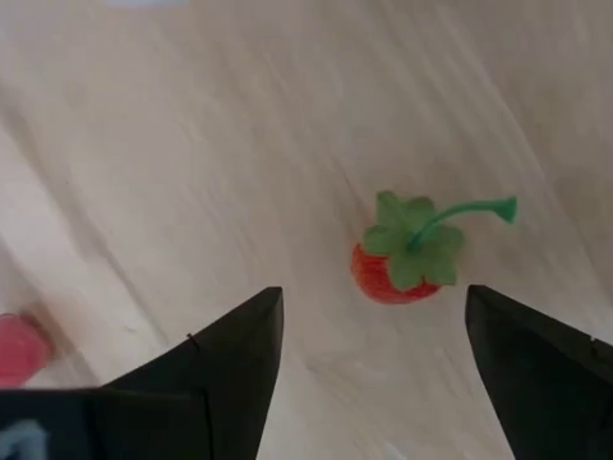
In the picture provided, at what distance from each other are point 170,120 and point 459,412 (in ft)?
0.432

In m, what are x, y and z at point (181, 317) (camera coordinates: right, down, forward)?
(-0.046, 0.033, 0.157)

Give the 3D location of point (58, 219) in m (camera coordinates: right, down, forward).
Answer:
(-0.095, -0.004, 0.164)

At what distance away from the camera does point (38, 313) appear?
0.184m

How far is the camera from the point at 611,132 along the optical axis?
3.68 inches

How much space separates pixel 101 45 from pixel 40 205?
0.069 meters

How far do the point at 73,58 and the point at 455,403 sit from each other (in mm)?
168

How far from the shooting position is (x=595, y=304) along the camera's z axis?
106mm

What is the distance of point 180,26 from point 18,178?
9.3 cm

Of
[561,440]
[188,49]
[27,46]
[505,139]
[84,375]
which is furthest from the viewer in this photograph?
[84,375]

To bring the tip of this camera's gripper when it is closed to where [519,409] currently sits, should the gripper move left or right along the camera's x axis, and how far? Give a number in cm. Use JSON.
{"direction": "right", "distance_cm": 2.4}

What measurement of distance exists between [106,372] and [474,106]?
176 millimetres

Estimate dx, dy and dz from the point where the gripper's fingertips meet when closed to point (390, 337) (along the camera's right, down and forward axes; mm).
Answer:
(9, 15, 22)

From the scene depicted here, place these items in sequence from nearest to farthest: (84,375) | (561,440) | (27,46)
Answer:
(561,440) → (27,46) → (84,375)

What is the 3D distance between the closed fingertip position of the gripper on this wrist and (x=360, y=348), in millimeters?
33

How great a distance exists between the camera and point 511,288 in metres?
0.112

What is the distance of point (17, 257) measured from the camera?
179 millimetres

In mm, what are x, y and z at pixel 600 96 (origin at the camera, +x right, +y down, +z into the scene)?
(69, -32, 92)

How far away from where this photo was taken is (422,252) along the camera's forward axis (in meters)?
0.104

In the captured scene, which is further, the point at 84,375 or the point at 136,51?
the point at 84,375

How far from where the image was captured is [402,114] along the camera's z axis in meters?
0.109

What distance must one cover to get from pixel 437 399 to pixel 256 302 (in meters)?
0.076

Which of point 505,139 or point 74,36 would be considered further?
point 74,36

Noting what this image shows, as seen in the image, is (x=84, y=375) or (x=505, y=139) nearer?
(x=505, y=139)

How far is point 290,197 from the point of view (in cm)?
12.8

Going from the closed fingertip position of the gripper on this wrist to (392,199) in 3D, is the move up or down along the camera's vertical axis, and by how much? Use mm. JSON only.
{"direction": "up", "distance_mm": 28}

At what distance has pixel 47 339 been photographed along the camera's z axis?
18.7 cm
